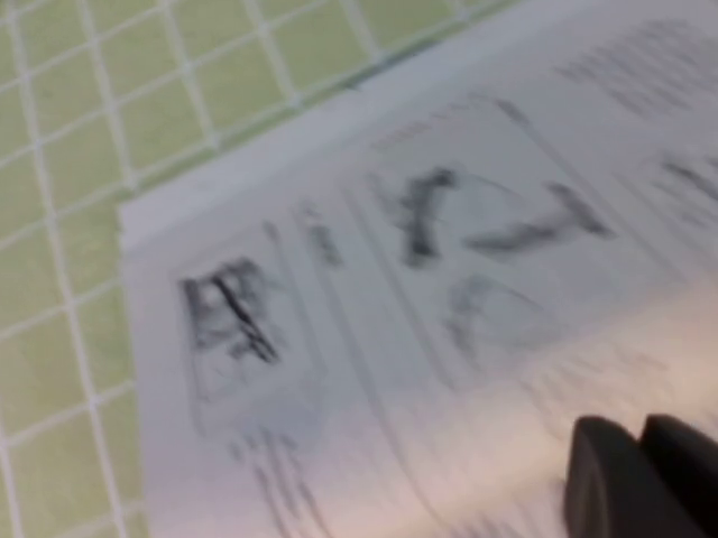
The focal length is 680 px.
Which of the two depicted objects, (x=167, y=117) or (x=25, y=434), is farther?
(x=167, y=117)

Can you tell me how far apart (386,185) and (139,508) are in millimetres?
151

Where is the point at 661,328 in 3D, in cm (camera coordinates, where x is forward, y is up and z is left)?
(21.4, -1.4, -9.5)

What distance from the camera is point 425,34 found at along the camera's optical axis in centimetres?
29.8

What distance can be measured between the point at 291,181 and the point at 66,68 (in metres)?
0.153

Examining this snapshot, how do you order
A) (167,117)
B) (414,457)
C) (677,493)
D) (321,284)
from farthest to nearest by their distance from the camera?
(167,117) → (321,284) → (414,457) → (677,493)

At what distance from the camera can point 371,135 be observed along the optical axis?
0.911ft

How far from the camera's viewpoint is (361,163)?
27.3cm

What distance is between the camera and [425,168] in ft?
0.860

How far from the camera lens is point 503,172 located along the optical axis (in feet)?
0.821

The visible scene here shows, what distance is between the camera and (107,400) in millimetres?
268

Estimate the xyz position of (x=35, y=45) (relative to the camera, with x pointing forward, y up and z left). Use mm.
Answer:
(361, 126, 169)

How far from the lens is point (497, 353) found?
225 mm

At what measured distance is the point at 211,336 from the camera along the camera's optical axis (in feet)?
0.849

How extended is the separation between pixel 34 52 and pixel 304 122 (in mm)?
169

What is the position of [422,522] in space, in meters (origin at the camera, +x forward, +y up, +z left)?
(0.209, -0.073, -0.020)

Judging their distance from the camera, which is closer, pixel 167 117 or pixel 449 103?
pixel 449 103

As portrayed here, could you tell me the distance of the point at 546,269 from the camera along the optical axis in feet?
0.763

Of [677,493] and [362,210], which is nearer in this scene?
[677,493]

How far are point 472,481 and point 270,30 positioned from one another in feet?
0.741

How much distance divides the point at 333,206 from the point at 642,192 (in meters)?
0.111

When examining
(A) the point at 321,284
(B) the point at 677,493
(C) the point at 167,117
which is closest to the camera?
(B) the point at 677,493
